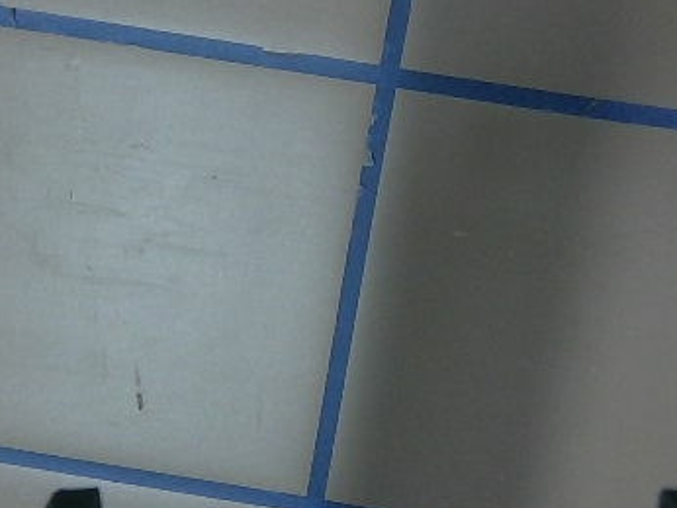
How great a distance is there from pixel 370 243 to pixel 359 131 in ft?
0.191

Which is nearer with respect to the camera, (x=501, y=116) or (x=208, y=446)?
(x=501, y=116)

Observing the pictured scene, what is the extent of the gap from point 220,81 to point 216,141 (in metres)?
0.031

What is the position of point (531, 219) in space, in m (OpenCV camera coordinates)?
(0.097, -0.018, 0.461)

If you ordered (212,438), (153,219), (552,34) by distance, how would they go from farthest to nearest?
(212,438) → (153,219) → (552,34)

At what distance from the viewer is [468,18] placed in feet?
1.421

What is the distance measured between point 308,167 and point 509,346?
0.465 ft

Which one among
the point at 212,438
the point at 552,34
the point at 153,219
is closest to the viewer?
the point at 552,34

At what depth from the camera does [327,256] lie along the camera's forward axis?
18.47 inches

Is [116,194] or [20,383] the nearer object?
[116,194]

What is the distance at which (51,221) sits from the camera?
0.467 m

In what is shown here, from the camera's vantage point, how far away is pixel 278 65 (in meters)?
0.441

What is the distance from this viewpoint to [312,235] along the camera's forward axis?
0.466 meters

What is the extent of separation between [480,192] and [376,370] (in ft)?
0.359

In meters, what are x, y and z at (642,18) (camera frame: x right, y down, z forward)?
(0.146, -0.113, 0.432)

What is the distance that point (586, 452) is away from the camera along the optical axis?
19.60 inches

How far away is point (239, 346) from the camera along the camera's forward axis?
1.590ft

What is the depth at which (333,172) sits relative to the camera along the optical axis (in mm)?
456

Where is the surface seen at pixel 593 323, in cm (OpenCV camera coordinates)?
(13.2, 3.5, 47.7)

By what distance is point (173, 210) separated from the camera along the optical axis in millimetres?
464

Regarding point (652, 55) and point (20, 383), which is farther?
point (20, 383)

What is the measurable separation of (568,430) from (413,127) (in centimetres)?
18.3

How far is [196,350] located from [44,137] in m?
0.137
